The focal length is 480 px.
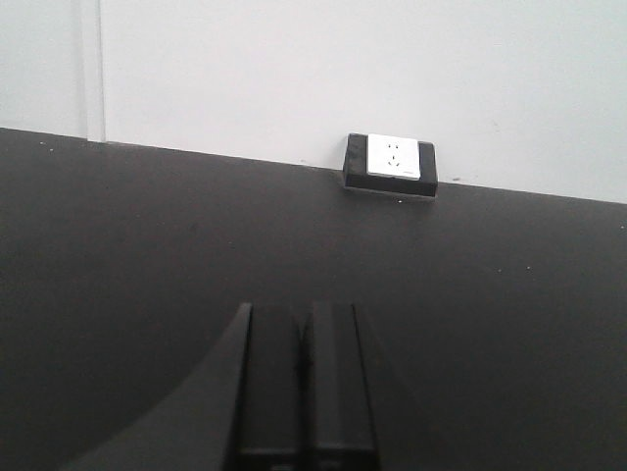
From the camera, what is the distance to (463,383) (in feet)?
1.255

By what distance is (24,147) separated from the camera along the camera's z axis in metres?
0.755

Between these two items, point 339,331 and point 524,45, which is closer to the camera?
point 339,331

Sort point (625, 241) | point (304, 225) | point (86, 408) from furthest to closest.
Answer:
1. point (625, 241)
2. point (304, 225)
3. point (86, 408)

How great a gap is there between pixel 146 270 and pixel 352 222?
0.282 meters

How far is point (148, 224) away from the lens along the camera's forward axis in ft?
1.867

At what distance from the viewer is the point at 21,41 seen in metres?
0.784

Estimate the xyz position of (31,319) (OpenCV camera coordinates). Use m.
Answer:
(-0.213, 0.083, 0.388)

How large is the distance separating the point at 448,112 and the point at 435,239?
0.285m

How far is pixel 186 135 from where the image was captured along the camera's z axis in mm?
840

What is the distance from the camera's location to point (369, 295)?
48.2cm

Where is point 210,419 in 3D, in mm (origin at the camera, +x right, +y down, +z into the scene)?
(-14, 31, 75)

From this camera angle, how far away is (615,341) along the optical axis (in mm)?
462

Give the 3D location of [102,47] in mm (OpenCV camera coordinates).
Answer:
(-320, -269, 786)

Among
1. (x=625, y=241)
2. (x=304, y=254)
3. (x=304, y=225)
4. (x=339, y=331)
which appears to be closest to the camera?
(x=339, y=331)

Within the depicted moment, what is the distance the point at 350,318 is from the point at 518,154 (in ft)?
2.715

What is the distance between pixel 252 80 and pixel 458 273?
1.508 feet

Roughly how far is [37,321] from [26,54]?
581 mm

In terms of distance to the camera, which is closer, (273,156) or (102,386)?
(102,386)

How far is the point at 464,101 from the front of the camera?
80.6cm

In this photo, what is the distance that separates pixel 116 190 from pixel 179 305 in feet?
0.923

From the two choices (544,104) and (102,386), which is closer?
(102,386)

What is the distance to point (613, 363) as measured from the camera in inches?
16.88
